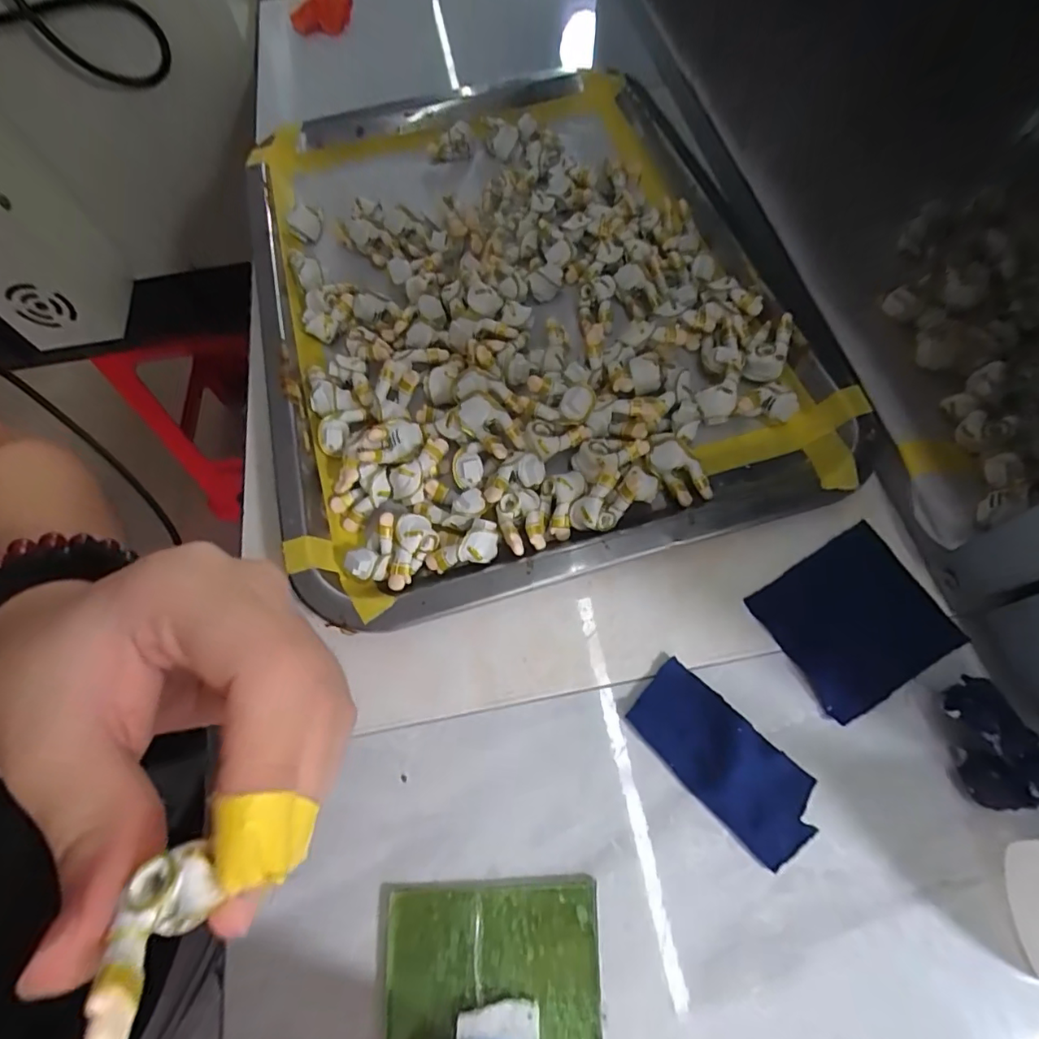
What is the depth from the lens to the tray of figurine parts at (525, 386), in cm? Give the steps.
Opposite edges: (284, 568), (867, 397)
Physical size across the line of sight ≈ 33.4 cm
Size in the image = √((867 − 284)² + (568 − 397)²) = 608 px
Focal length ≈ 530 px
Depth = focal length × physical size / size in the image = 530 × 33.4 / 608 = 29.1 cm
